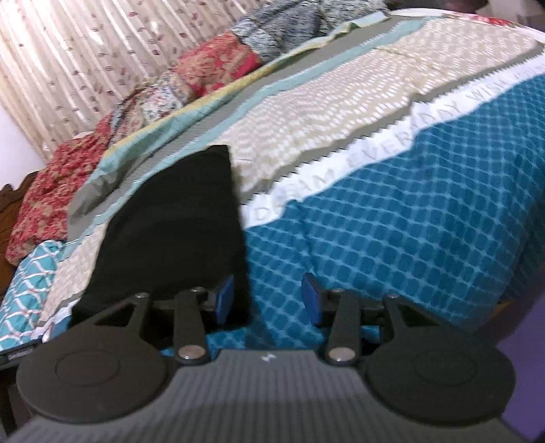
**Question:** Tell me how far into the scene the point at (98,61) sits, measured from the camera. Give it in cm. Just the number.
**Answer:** 94.3

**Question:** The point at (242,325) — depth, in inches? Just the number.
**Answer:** 6.7

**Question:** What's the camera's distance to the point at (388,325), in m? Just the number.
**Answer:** 0.070

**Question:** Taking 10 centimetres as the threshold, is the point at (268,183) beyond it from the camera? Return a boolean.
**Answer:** true

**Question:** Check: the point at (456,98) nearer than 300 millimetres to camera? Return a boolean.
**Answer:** true

